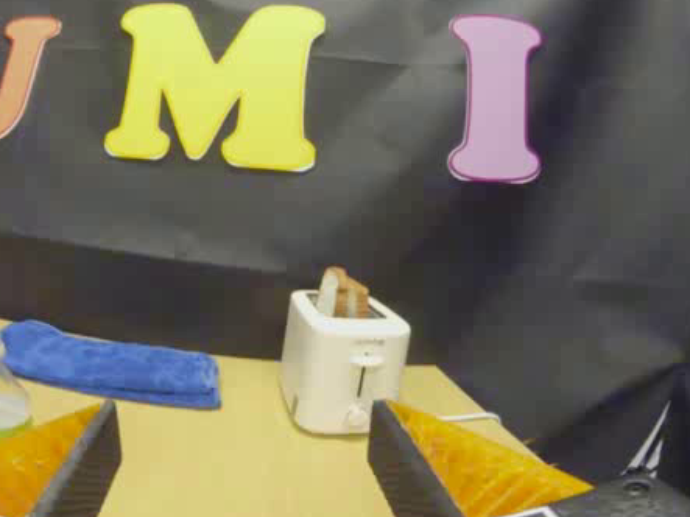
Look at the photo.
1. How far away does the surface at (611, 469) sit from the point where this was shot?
Close to 72.3 centimeters.
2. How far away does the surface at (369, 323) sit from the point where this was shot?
Close to 56.5 centimeters.
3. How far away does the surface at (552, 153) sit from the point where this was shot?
Close to 70.9 centimeters.
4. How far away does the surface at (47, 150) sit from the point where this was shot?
Close to 74.5 centimeters.
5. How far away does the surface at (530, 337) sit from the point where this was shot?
Close to 74.2 centimeters.
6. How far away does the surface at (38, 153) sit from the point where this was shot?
Close to 74.4 centimeters.
